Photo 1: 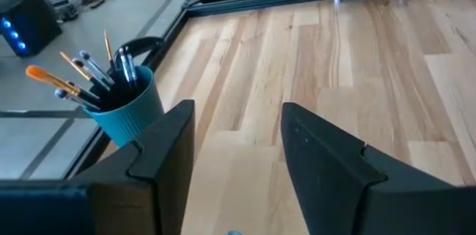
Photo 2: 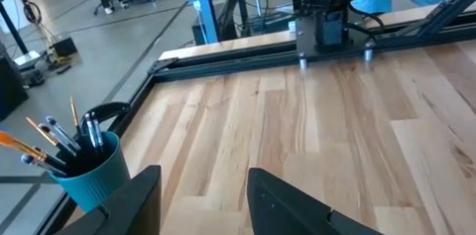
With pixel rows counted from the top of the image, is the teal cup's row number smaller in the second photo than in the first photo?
no
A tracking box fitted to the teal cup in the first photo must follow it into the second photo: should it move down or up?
down
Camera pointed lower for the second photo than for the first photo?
no
